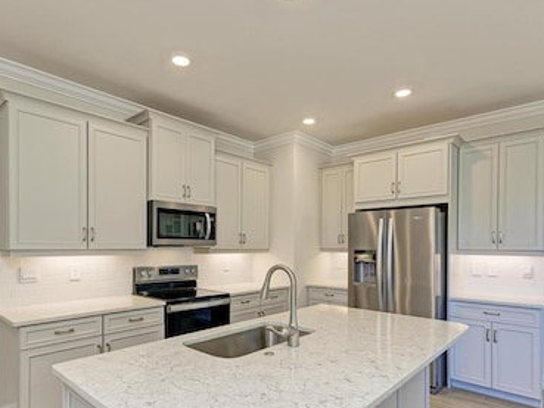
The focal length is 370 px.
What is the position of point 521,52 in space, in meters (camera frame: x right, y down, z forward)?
(1.68, -1.01, 2.76)

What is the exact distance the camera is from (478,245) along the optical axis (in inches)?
144

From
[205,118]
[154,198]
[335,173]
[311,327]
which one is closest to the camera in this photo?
[311,327]

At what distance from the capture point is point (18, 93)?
264 cm

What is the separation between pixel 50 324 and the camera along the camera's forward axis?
233cm

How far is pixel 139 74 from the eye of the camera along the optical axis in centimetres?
300

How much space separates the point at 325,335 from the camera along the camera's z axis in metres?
1.93

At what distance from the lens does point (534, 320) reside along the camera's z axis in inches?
124

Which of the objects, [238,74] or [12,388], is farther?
[238,74]

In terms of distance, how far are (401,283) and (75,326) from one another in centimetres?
285

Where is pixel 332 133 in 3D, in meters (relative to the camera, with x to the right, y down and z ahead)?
(0.70, -0.80, 4.58)

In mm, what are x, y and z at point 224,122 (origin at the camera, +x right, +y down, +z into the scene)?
(-528, -854, 4176)

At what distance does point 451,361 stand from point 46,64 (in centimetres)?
426

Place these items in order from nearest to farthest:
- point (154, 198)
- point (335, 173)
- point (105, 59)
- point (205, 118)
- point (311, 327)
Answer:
point (311, 327) < point (105, 59) < point (154, 198) < point (205, 118) < point (335, 173)

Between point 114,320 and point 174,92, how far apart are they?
6.49 feet

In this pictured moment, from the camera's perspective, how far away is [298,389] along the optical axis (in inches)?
47.6

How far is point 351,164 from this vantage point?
4641 mm

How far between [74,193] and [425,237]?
3051 millimetres

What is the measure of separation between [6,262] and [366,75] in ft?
10.2

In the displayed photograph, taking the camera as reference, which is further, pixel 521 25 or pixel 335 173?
pixel 335 173

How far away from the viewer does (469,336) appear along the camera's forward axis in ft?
11.3

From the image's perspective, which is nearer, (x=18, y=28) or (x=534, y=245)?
(x=18, y=28)

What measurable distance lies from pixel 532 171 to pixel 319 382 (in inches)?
126
